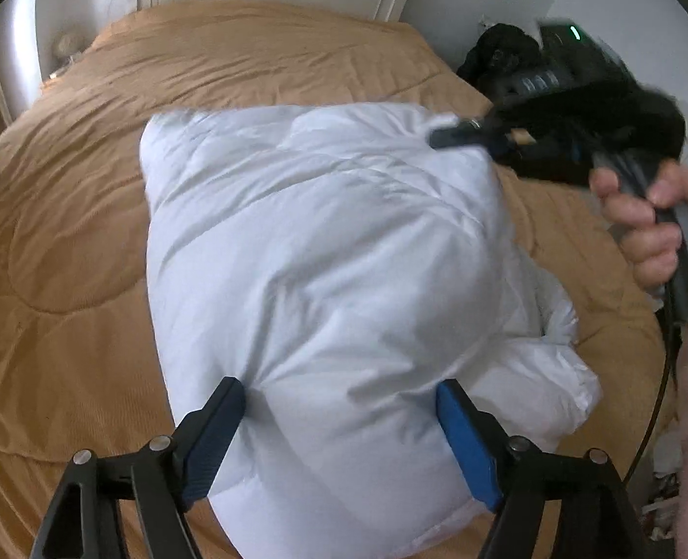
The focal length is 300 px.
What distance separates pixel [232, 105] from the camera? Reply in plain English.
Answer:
427 millimeters.
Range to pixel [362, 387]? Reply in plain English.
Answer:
Approximately 101 millimeters.
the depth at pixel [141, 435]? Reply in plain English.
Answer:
That's 169 millimeters.
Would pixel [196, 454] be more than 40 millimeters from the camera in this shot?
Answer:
yes
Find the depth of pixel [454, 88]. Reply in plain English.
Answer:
I'd estimate 765 millimeters.
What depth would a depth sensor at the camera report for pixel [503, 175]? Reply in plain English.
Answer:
Roughly 510 millimeters.
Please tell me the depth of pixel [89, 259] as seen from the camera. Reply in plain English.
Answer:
The depth is 232 millimeters.
